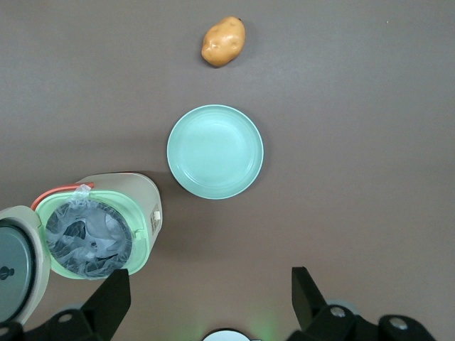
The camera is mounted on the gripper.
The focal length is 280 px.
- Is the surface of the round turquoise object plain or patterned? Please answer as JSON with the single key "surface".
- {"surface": "plain"}
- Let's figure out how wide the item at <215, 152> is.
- Approximately 20.0 centimetres.
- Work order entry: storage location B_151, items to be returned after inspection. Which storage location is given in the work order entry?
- Location B_151
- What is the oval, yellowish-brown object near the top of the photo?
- It appears to be a potato.
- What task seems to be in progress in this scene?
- A robot gripper seems to be positioned to pick up or move items on the surface, although the exact task is not clear.
